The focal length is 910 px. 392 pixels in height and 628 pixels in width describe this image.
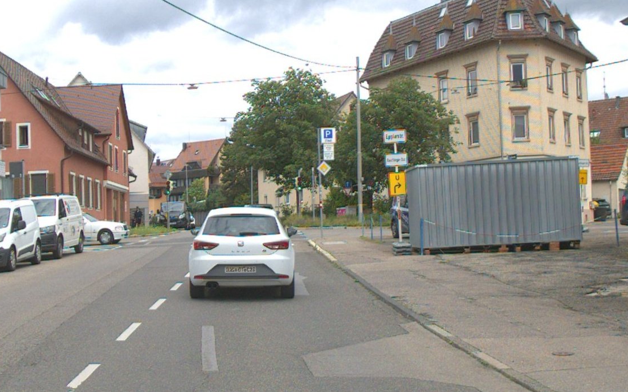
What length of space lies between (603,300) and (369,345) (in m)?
5.31

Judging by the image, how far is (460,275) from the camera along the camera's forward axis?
17.8 metres

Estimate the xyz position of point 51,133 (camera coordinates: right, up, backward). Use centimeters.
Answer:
(-1388, 317, -4751)

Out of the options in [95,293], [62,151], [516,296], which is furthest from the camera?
[62,151]

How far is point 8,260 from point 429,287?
1164 cm

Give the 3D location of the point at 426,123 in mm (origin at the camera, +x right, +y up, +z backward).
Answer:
(6568, 4058, -54326)

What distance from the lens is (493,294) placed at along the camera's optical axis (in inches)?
580

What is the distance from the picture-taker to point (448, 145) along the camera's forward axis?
2270 inches

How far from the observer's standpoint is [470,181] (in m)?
23.7

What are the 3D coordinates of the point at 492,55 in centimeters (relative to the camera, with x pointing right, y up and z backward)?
(1184, 890, -6202)

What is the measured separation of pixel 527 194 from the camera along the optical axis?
2375 centimetres

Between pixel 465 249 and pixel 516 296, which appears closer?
pixel 516 296

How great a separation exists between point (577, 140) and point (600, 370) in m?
61.0

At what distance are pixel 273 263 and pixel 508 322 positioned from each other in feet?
12.6

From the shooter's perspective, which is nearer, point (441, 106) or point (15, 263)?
point (15, 263)

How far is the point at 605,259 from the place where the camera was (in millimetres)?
20794

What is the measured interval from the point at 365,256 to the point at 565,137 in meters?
43.8

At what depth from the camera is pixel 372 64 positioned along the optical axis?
245 feet

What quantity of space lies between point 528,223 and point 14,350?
646 inches

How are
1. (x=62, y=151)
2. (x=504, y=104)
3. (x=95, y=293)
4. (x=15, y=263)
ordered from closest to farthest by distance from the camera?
1. (x=95, y=293)
2. (x=15, y=263)
3. (x=62, y=151)
4. (x=504, y=104)

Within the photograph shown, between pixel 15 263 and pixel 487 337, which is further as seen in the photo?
pixel 15 263

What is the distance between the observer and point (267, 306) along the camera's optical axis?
1405cm

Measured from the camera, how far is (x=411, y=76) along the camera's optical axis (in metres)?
69.8
